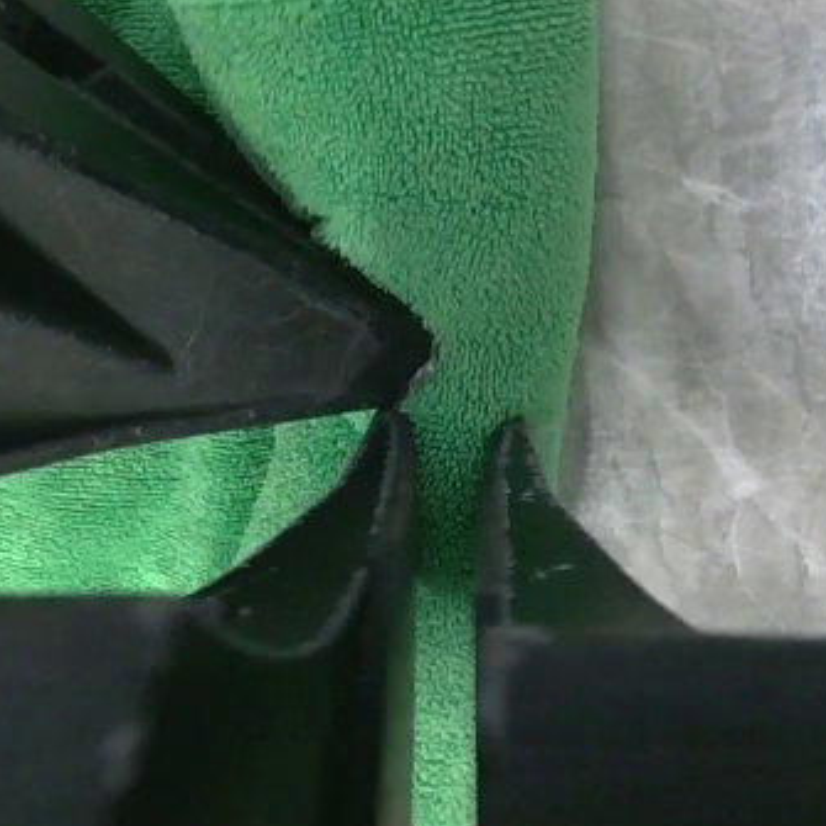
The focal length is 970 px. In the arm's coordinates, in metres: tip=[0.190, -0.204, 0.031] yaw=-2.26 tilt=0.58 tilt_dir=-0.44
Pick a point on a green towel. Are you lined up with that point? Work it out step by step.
Green towel: pixel (403, 53)
Going straight down, the gripper lands at: (495, 367)
Offset right in the picture ≈ -0.004 m
Offset up in the picture ≈ 0.057 m
Picture right, in the arm's axes = (cos(yaw), sin(yaw)) = (cos(-2.26), sin(-2.26)) = (-0.636, -0.772)
Picture up, in the arm's axes = (-sin(yaw), cos(yaw)) = (0.772, -0.636)
Move = offset right · picture right + offset up · picture up = -0.004 · (-0.636, -0.772) + 0.057 · (0.772, -0.636) = (0.047, -0.033) m
New position = tip + move = (0.190, -0.204) + (0.047, -0.033) = (0.237, -0.237) m
Distance to move = √(0.047² + (-0.033)²) = 0.057 m
Lined up (within 0.02 m)? 0.057 ≥ 0.02, so no
